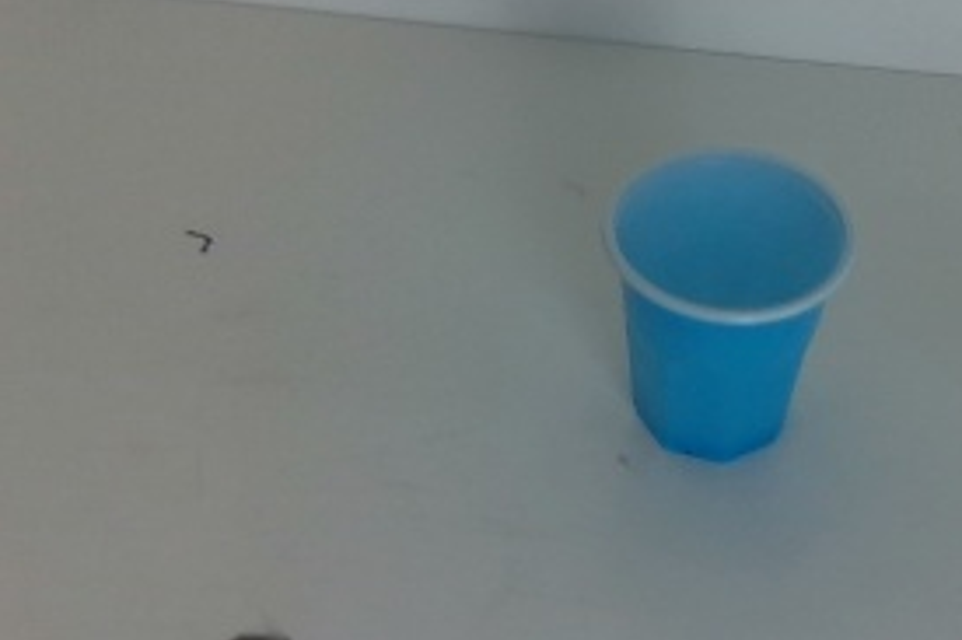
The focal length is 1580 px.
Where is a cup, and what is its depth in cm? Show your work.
Pixel: (729, 229)
Endpoints: (651, 430), (764, 155)
Size in pixels = √((764 - 651)² + (430 - 155)²) = 297 px
Physical size ≈ 8.9 cm
Distance = focal length · physical size / size in pixels = 1580 · 8.9 / 297 = 47.3 cm
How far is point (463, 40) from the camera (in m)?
0.62
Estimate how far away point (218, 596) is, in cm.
43.7
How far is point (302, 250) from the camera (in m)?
0.53
